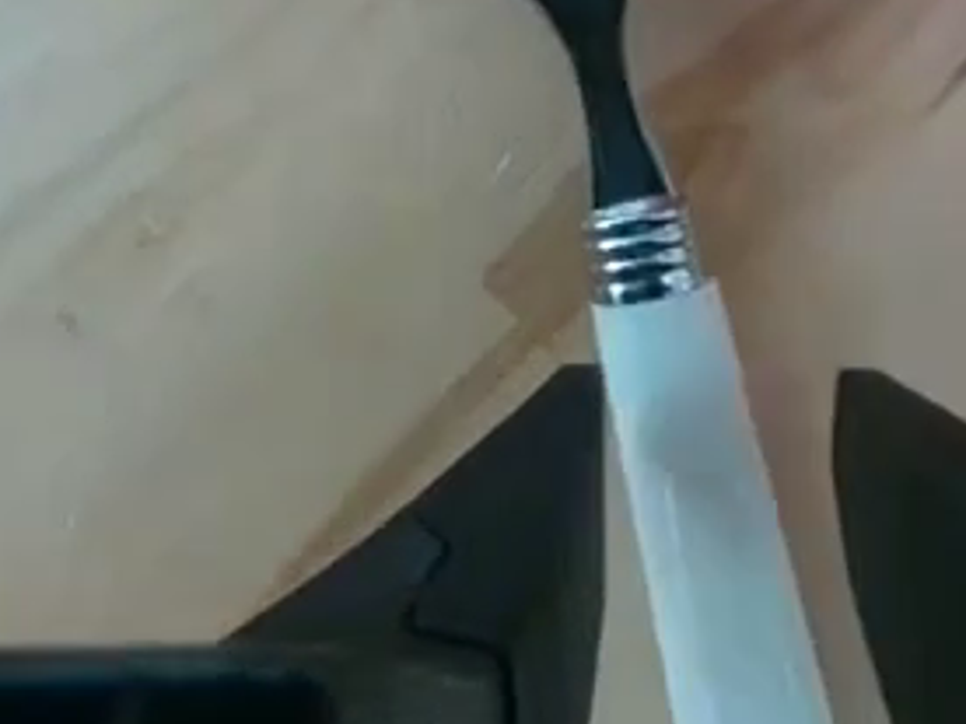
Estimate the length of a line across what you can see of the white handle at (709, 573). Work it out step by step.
Actual size ≈ 1.4 cm
Edges: (650, 587), (787, 556)
Size in pixels = √((787 - 650)² + (587 - 556)²) = 140 px
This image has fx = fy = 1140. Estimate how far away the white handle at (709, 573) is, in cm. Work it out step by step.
Distance = focal length × actual size / size in pixels = 1140 × 1.4 / 140 = 11.4 cm
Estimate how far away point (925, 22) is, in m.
0.121
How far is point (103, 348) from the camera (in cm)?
13.1
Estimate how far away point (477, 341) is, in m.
0.127
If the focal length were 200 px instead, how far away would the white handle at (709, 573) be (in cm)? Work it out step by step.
Distance = focal length × actual size / size in pixels = 200 × 1.4 / 140 = 2.0 cm
